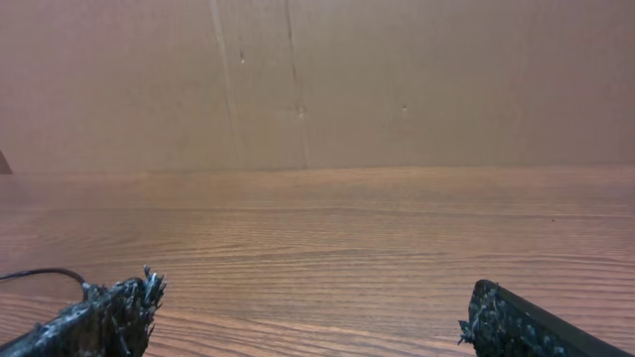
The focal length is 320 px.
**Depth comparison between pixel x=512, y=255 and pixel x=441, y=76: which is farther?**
Pixel x=441, y=76.

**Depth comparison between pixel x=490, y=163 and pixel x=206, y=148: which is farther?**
Pixel x=206, y=148.

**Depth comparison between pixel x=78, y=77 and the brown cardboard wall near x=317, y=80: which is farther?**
Pixel x=78, y=77.

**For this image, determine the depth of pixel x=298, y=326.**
0.312 metres.

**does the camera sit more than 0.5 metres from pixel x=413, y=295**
Nope.

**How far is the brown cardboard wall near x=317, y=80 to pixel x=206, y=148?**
0.287 metres.

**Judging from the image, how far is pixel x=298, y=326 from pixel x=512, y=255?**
0.255 metres.

